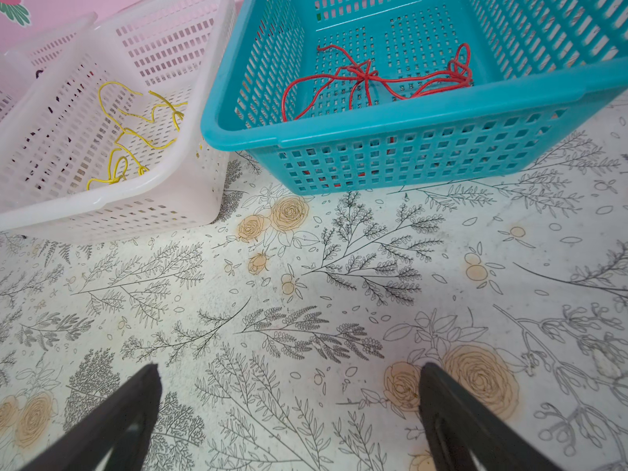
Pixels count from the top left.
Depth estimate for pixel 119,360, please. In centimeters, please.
22 centimeters.
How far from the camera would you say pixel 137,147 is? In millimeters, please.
363 millimeters.
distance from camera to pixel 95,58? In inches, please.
14 inches.
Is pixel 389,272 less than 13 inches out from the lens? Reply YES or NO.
YES.
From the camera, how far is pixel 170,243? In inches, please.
11 inches.
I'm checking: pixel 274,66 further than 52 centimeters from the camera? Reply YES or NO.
NO.
